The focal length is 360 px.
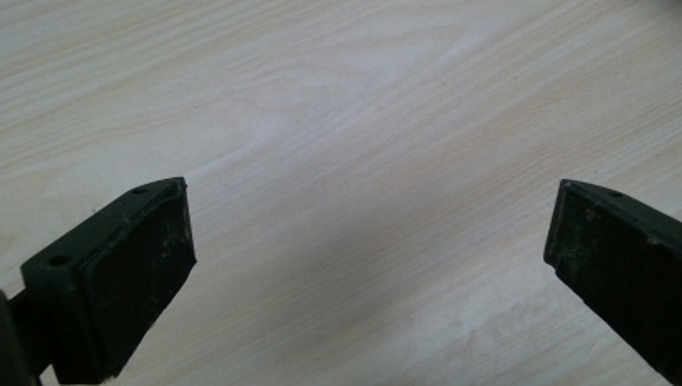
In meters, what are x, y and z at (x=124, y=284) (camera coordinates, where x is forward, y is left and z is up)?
(0.067, 0.040, -0.017)

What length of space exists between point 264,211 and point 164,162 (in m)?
0.06

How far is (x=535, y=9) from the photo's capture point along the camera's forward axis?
0.647 ft

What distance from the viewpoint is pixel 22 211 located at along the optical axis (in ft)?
0.55

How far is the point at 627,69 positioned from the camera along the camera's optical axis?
19.0cm

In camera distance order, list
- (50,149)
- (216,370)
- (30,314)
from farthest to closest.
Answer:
(50,149)
(216,370)
(30,314)

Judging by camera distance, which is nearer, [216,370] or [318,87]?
[216,370]

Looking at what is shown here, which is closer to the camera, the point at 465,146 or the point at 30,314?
the point at 30,314

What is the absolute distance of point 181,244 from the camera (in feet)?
0.29

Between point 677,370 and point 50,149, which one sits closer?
point 677,370

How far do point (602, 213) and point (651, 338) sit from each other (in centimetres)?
2.5

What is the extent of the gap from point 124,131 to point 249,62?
0.07 m

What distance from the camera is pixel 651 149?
0.589 ft

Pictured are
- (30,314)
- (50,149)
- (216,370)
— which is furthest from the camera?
(50,149)

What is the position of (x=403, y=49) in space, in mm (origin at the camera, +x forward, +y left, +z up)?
(190, -33, 76)

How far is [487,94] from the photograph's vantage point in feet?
0.61

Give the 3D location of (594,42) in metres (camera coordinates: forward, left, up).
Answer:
(0.193, -0.137, 0.082)

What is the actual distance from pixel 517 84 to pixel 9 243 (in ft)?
0.84

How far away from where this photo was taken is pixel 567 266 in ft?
0.29

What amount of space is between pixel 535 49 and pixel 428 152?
85mm

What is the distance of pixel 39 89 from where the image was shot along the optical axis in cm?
18.2

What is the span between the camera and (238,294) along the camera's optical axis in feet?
0.53

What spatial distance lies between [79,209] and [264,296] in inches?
3.79
